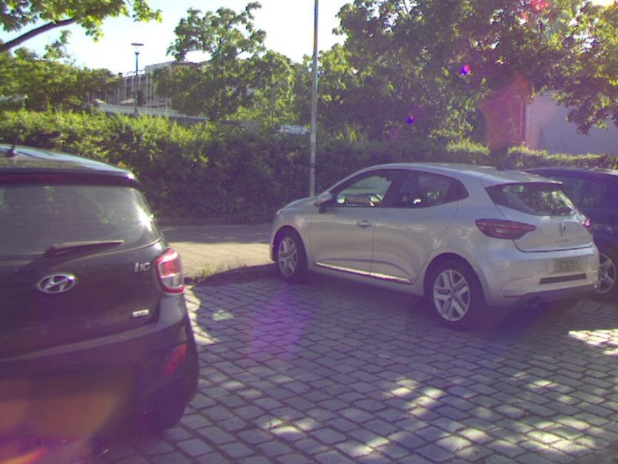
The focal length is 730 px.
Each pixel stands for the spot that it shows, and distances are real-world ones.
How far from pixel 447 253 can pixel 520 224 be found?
82 cm

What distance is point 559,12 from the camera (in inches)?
643

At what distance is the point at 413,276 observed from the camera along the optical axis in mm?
6995

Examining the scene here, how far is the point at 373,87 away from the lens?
126 feet

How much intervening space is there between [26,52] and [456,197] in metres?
27.0

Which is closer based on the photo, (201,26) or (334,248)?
(334,248)

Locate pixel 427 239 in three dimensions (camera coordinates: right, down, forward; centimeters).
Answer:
(112, 7, 684)

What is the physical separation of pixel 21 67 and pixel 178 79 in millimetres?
6570

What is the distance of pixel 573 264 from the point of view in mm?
6717

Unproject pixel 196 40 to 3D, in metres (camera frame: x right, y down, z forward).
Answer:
(-5.16, -8.51, 33.56)

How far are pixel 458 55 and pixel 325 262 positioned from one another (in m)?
12.9

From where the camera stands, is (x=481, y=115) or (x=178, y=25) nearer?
(x=481, y=115)

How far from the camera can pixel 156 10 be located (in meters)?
13.5

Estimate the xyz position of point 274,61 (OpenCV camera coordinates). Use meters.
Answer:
(-1.50, -7.27, 32.21)

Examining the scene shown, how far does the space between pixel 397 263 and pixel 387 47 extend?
14761 millimetres

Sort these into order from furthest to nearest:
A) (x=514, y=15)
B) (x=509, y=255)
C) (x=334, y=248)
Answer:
(x=514, y=15)
(x=334, y=248)
(x=509, y=255)

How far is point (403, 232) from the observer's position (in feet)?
23.3

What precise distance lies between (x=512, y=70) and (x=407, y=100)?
22.6m

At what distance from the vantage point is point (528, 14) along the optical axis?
18246 millimetres

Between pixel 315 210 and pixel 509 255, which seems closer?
pixel 509 255

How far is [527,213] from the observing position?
6.38m

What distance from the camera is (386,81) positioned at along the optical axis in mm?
38318

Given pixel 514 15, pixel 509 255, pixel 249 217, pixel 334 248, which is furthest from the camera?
pixel 514 15
